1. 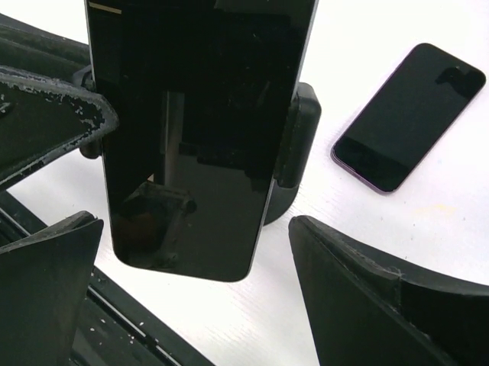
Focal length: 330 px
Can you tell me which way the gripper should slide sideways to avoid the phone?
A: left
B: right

A

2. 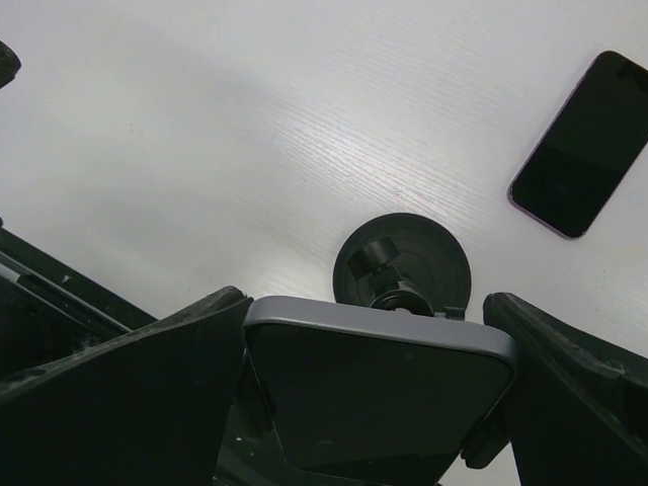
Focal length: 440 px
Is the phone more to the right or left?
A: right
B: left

A

